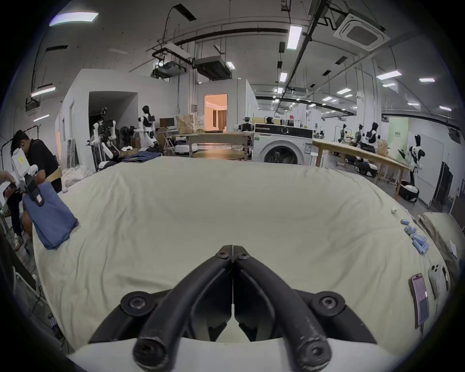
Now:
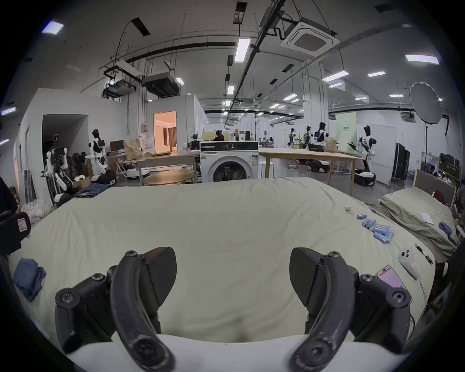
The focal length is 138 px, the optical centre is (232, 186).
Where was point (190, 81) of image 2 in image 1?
[241, 66]
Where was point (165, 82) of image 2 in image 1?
[216, 65]
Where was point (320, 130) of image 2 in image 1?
[373, 131]
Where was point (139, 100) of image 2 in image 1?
[190, 82]
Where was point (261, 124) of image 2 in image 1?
[312, 116]
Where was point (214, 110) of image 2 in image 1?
[265, 97]
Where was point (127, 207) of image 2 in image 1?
[179, 173]
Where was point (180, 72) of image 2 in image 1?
[231, 56]
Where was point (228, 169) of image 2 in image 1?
[278, 154]
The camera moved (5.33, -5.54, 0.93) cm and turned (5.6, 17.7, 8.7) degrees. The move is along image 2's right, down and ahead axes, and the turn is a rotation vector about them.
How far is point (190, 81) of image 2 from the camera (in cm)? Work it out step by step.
Match in image 1: (241, 66)
Lens distortion: too large to triangulate
Depth: about 643.5 cm
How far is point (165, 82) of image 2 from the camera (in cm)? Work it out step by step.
Match in image 1: (216, 65)
Lens distortion: too large to triangulate
Depth: about 372.1 cm
